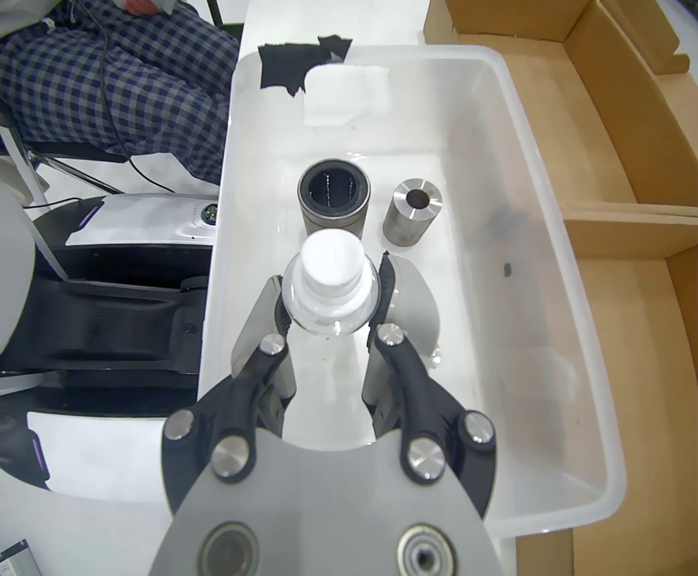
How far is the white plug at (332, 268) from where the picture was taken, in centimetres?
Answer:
8.6 cm
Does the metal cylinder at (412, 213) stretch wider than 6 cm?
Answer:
no
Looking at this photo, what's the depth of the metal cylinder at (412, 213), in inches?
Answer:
7.7 in
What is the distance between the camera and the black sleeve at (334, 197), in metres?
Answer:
0.212 m
